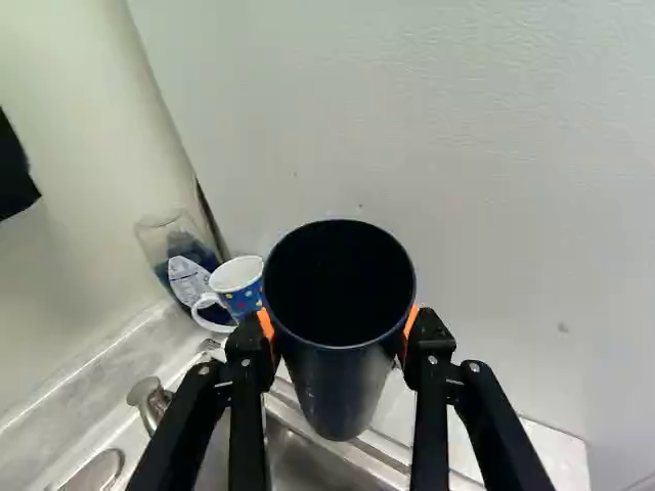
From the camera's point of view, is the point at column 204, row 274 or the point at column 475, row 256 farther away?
It would be the point at column 204, row 274.
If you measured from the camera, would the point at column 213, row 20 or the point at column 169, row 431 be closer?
Closer: the point at column 169, row 431
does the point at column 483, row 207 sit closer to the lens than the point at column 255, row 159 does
yes
